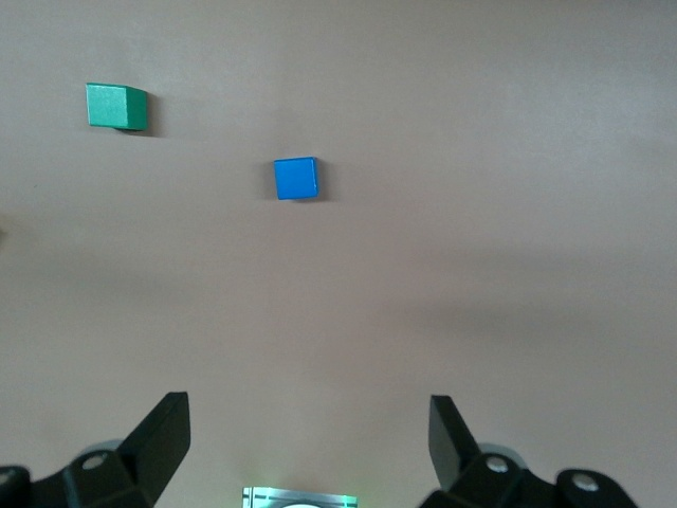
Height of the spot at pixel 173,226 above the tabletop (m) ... 0.000
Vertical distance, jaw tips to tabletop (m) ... 0.420
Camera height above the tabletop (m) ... 0.563
